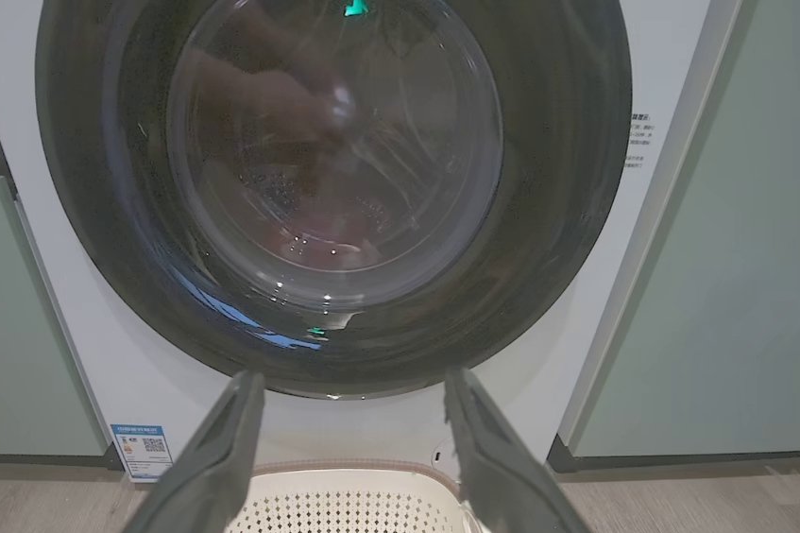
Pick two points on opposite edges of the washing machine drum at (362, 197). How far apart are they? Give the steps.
Real size: about 47.9 cm
Edge pixels: (60, 197), (613, 197)
Apparent size = 613 - 60 = 553 px
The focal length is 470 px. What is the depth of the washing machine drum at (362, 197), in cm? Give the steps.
Distance from the camera = focal length * real size / apparent size = 470 * 47.9 / 553 = 40.7 cm
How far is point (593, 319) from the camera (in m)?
0.520
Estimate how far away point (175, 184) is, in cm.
43.6
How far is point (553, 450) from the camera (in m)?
0.722
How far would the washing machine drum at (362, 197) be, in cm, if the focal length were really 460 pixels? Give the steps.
Distance from the camera = focal length * real size / apparent size = 460 * 47.9 / 553 = 39.8 cm
